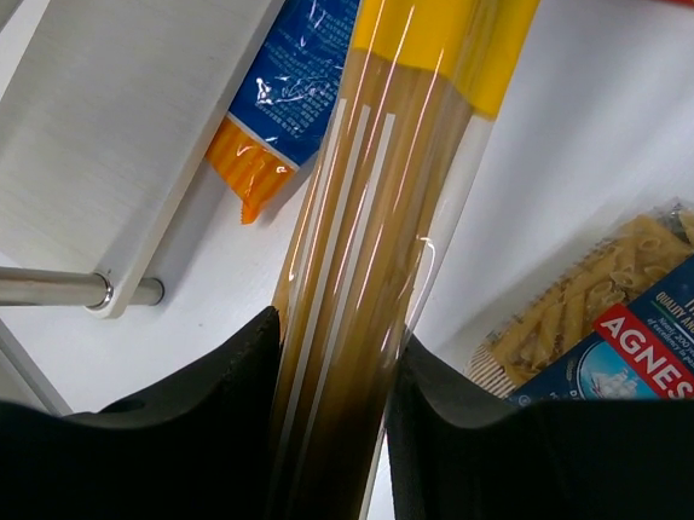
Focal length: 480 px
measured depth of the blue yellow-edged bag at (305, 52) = 0.369 metres.
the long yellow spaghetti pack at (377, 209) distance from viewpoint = 0.099 metres.
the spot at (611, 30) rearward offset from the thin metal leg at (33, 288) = 0.053 metres.
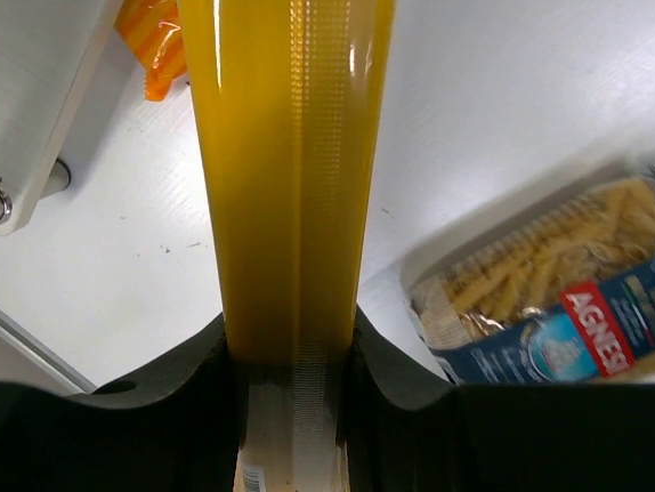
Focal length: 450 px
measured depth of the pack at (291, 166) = 0.082 metres.
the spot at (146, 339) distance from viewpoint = 0.379 metres.
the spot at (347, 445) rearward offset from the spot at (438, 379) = 0.040 metres.
